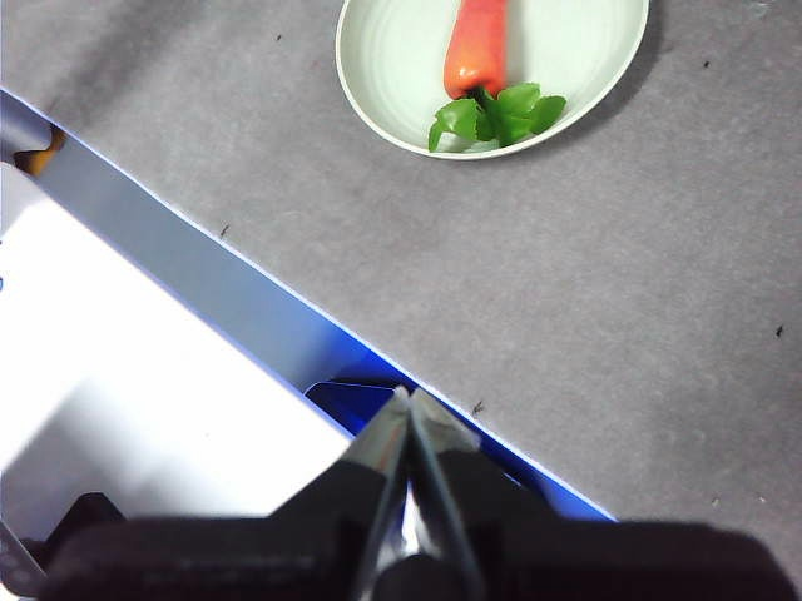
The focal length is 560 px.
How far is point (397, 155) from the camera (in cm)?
38.2
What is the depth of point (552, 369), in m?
0.321
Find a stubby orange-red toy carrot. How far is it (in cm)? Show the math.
Position in the image: (478, 49)
Edge pixels: (448, 48), (505, 49)
Size in the image = sqrt((505 - 448)^2 + (49 - 48)^2) = 57 px
Physical size ≈ 3.5 cm
Depth = focal length * physical size / size in the image = 560 * 3.5 / 57 = 34.4 cm
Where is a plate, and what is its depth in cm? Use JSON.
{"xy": [574, 46], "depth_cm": 36.3}
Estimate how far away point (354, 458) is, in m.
0.097
